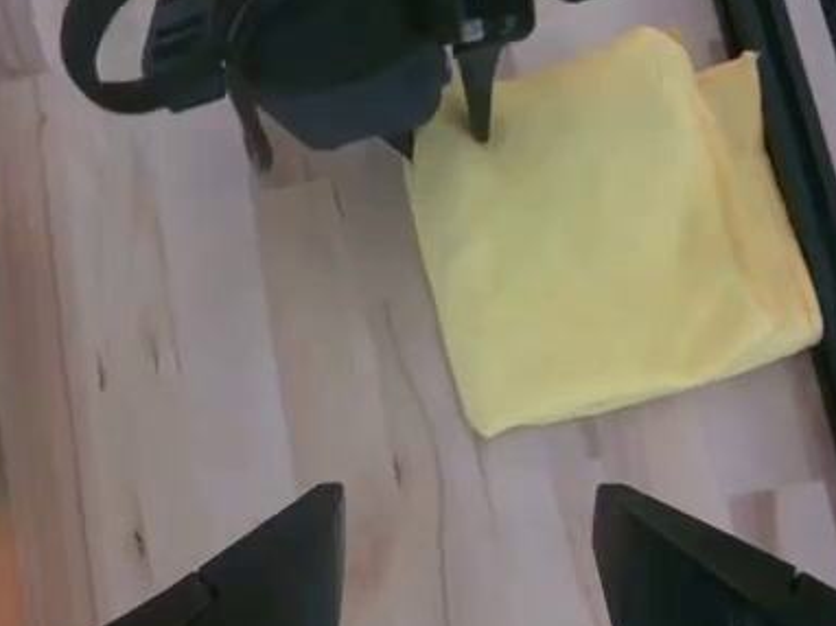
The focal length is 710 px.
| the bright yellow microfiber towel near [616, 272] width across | 6.0 inches |
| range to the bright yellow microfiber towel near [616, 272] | 11.7 inches |
